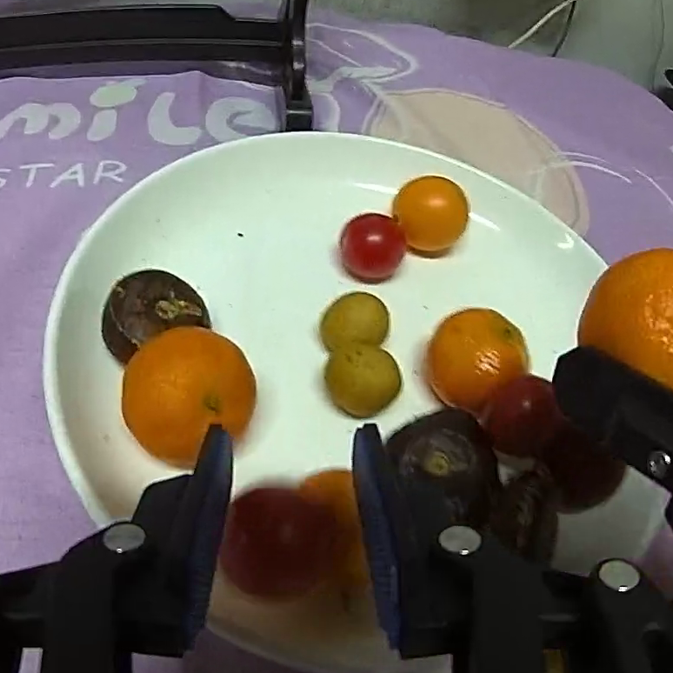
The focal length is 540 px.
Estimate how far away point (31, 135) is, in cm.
28.9
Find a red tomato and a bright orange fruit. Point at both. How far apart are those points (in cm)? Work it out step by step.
Red tomato: at (370, 238), depth: about 23.3 cm
Bright orange fruit: at (661, 309), depth: about 10.1 cm
Gap in the image plane: about 5.8 cm
Depth gap = 23.3 - 10.1 = 13.2 cm
Straight-line distance = sqrt(gap in the image plane^2 + depth gap^2) = sqrt(5.8^2 + 13.2^2) = 14.4 cm
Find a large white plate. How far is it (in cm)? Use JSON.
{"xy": [245, 219], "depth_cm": 25.9}
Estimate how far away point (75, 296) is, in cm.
18.8
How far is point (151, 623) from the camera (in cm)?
6.4
